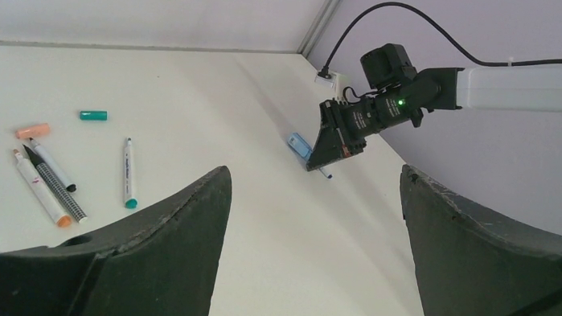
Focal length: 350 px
Sideways, where's the blue-tipped white pen at 129,182 compared to the fingertips, in inches?

left by 9.0in

gap between jaw tips and the teal cap at 86,115, in inches?

approx. 17.2in

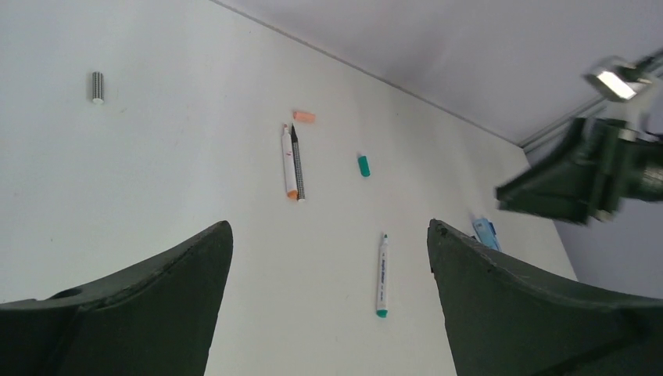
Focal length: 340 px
Sideways, where's the white pen at 381,307 compared to the fingertips, in inches?

right by 2.3in

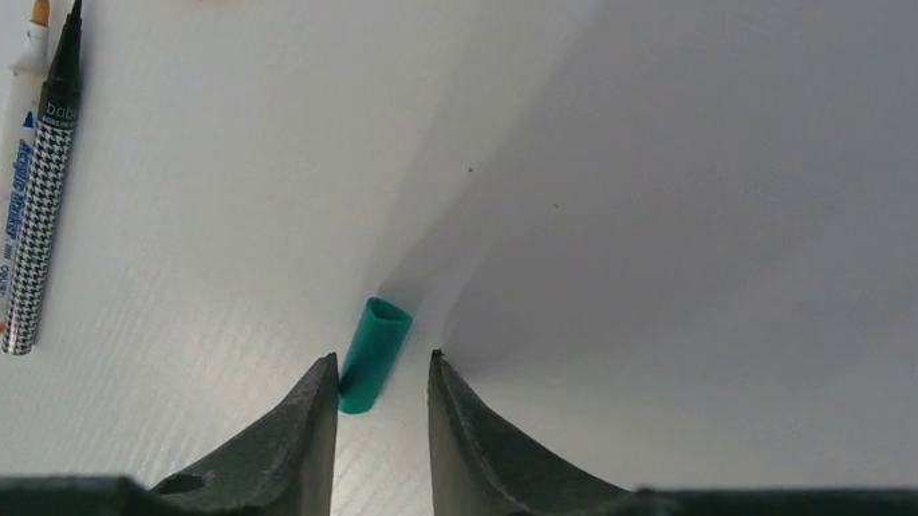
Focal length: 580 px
Sideways, where's the white pen at 19,118 compared to the fingertips, in inches?

left by 4.2in

